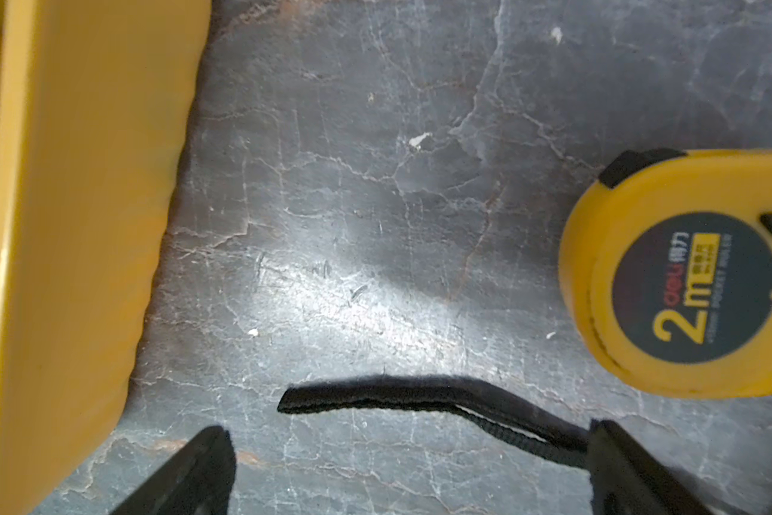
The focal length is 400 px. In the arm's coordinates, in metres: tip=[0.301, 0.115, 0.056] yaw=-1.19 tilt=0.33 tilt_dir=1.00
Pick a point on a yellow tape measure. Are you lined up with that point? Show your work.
Yellow tape measure: pixel (698, 266)
Spot straight below the gripper: (436, 355)
Gap right in the image: about 0.065 m
Gap up in the image: about 0.043 m
Image right, in the arm's axes = (cos(yaw), sin(yaw)) = (cos(-1.19), sin(-1.19)) = (0.372, -0.928)
Image up, in the arm's axes = (-sin(yaw), cos(yaw)) = (0.928, 0.372)
Move = gap right * image right + gap up * image up = 0.065 * (0.372, -0.928) + 0.043 * (0.928, 0.372) = (0.064, -0.044) m
New position = tip + move = (0.301, 0.115) + (0.064, -0.044) = (0.365, 0.071) m
Length of the move = sqrt(0.064^2 + (-0.044)^2) = 0.078 m
Lined up (within 0.02 m)? 0.078 >= 0.02, so no
